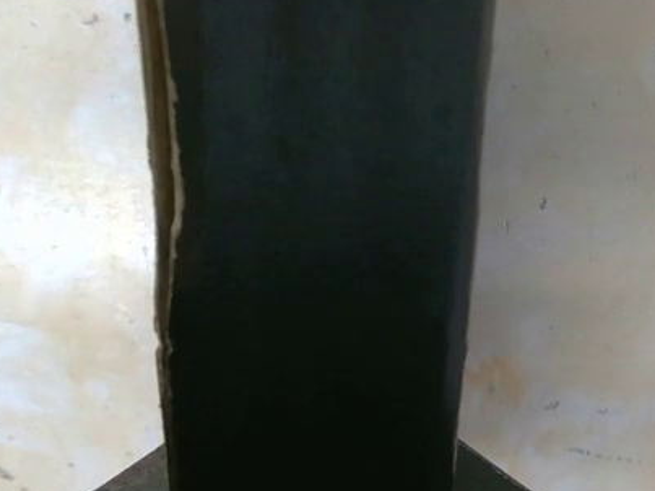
Query: Find the depth of the point at x=512, y=293. Report lengths in inches.
Result: 5.9
Query: how far away is the point at x=47, y=470 from the camera in this shot
Report lengths in inches.
Result: 6.5
Query: If you measured from the camera, would the point at x=654, y=395 or the point at x=223, y=391 be closer?
Result: point at x=223, y=391
Query: Give me the depth of the point at x=559, y=140. Report lengths in inches.
Result: 5.5
